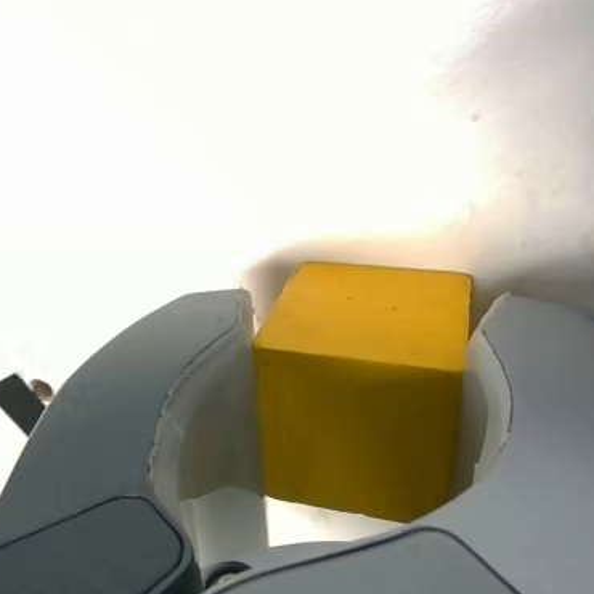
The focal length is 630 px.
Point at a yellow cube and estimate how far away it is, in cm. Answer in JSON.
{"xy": [362, 402], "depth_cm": 11.3}
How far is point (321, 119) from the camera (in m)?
0.134
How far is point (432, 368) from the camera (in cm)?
10.6
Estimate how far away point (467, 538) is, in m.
0.062
